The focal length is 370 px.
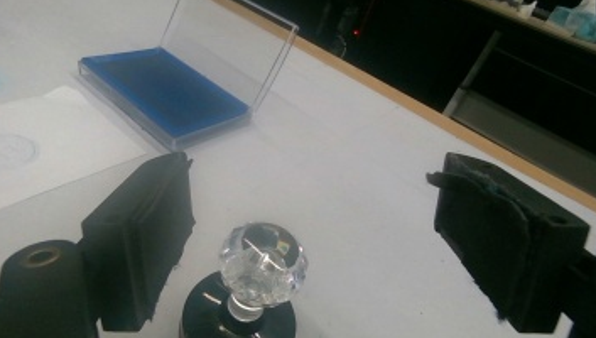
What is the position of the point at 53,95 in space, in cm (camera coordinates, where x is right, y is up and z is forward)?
(-19.8, 6.0, 28.7)

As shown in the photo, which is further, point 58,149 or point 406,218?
point 406,218

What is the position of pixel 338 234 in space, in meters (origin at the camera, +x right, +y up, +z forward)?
(0.028, -0.046, 0.261)

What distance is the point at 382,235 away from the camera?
10.79 inches

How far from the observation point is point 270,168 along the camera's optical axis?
0.972 feet

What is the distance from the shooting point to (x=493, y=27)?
1099mm

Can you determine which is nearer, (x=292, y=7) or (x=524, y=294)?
(x=524, y=294)

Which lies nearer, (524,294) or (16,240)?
(524,294)

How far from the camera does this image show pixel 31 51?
0.328 meters

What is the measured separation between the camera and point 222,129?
1.030ft

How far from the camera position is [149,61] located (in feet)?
1.136

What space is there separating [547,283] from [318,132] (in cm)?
29.9

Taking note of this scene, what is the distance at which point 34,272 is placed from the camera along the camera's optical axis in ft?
0.191

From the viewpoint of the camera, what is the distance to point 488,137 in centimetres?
166.4

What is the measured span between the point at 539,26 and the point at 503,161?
85.6 cm

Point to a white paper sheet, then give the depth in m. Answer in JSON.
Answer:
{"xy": [4, 161], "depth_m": 0.222}

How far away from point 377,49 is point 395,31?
142 mm

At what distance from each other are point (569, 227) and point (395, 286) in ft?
0.602
